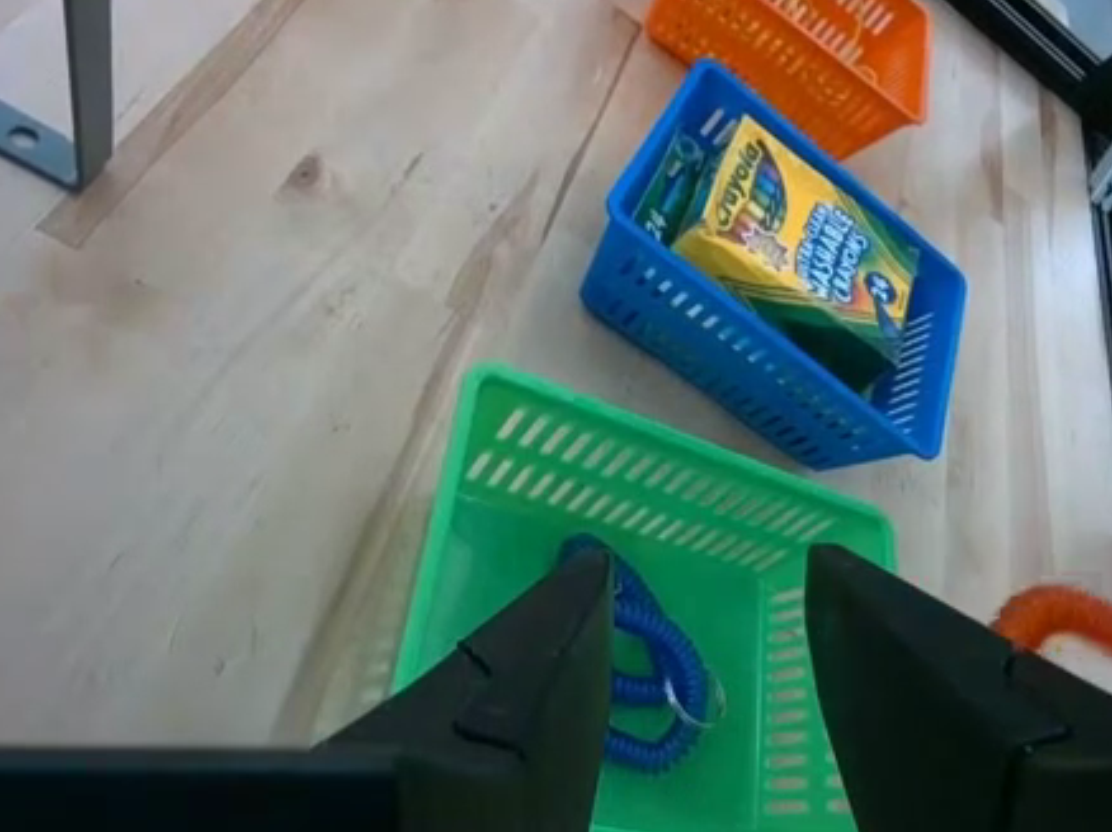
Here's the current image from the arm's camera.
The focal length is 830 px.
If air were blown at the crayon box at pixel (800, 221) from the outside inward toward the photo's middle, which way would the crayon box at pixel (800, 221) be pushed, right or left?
left
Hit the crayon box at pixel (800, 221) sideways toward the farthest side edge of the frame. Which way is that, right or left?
left
